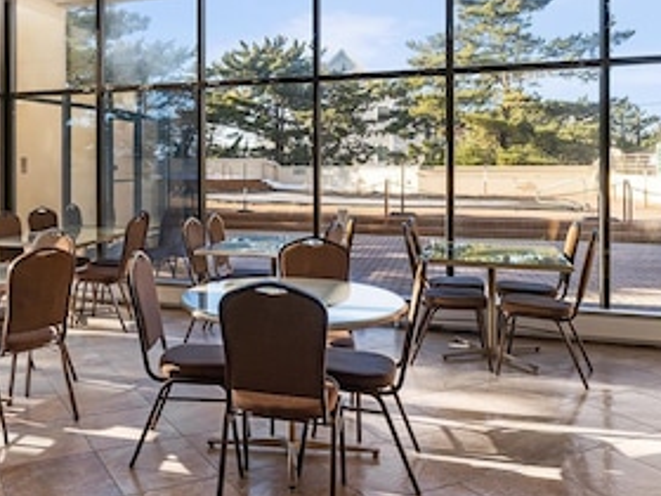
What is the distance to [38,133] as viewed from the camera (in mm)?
7211

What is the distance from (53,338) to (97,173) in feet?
12.8

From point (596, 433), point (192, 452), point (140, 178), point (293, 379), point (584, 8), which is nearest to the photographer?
point (293, 379)

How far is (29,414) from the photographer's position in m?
3.79

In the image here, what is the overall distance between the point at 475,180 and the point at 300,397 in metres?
4.07

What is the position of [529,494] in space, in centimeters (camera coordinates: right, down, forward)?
(80, 104, 334)

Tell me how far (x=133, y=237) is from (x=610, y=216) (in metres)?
3.98

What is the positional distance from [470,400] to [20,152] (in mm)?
5506

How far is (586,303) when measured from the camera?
6.29 metres

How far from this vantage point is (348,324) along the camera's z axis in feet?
9.82

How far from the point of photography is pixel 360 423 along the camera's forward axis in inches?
149

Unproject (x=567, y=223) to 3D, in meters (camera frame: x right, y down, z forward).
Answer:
(1.93, -0.26, 6.35)

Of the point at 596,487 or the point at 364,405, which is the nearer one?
the point at 596,487

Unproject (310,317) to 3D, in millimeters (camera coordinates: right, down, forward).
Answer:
(-98, 252, 2621)

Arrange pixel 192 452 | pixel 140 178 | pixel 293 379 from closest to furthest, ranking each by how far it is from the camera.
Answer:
pixel 293 379, pixel 192 452, pixel 140 178

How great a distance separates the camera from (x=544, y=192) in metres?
6.41

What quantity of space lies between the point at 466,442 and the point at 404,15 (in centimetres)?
394

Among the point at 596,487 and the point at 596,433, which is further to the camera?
the point at 596,433

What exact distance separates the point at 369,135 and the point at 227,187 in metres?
1.53

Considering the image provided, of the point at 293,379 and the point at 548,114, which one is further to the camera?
the point at 548,114

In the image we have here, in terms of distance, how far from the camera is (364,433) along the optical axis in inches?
155

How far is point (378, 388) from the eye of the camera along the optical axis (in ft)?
10.5

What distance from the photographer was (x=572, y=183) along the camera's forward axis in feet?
20.7
